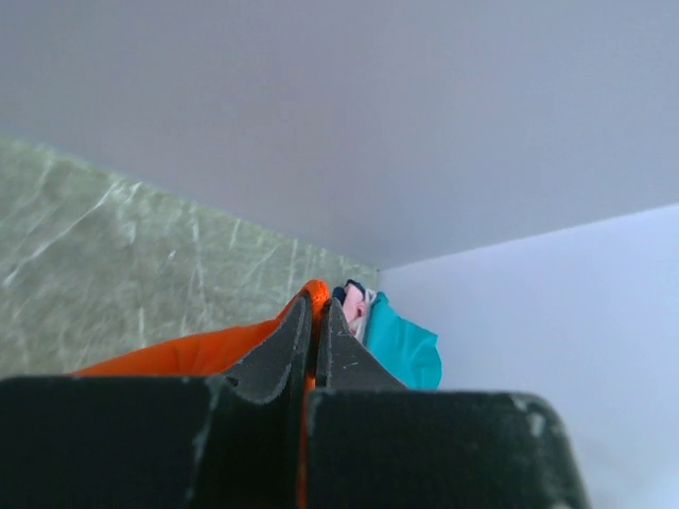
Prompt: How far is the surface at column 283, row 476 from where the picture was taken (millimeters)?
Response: 64

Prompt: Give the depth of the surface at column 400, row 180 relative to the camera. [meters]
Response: 0.616

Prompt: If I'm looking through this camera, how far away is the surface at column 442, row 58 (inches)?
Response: 15.2

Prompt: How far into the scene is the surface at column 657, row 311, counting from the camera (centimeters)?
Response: 75.5

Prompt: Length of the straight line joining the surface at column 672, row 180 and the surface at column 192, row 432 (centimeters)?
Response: 87.8

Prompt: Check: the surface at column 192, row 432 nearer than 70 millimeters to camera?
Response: Yes.

